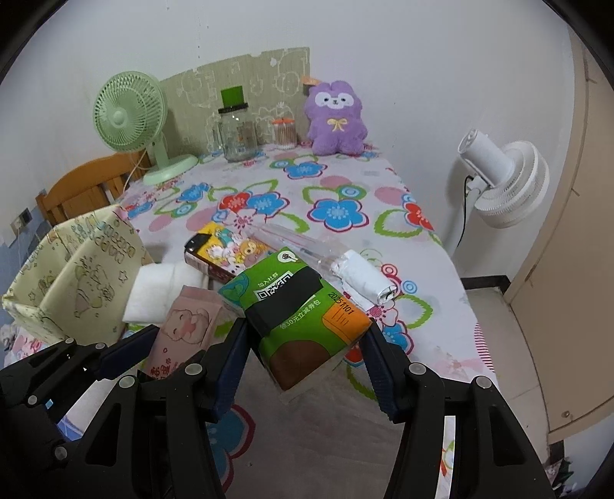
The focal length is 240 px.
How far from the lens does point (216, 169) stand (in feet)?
1.643

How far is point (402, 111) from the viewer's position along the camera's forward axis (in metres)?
0.523

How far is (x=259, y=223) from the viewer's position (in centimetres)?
30.6

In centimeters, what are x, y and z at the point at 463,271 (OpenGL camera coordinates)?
(76.8, -3.9, -95.8)

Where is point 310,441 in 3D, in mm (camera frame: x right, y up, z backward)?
(3, -116, -122)

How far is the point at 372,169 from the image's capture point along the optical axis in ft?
1.379

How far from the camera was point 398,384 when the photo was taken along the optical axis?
6.9 cm

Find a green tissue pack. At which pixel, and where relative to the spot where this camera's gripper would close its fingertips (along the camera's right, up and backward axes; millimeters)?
(295, 306), offset (-6, 16, 17)

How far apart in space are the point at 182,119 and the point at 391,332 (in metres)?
0.755

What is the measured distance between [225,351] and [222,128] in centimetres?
53.1

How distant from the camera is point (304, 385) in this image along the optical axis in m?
0.099

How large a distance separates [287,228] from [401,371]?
0.774 feet

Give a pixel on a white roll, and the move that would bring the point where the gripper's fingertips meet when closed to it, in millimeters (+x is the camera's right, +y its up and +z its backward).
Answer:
(345, 265), offset (37, 34, -89)

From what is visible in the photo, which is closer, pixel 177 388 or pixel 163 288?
pixel 177 388

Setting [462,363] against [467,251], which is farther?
[467,251]

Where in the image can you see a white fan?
(502, 180)

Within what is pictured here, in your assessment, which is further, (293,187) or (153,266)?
(293,187)

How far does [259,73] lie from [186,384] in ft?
2.243

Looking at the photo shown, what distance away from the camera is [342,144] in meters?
0.473

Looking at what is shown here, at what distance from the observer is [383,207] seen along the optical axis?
317mm
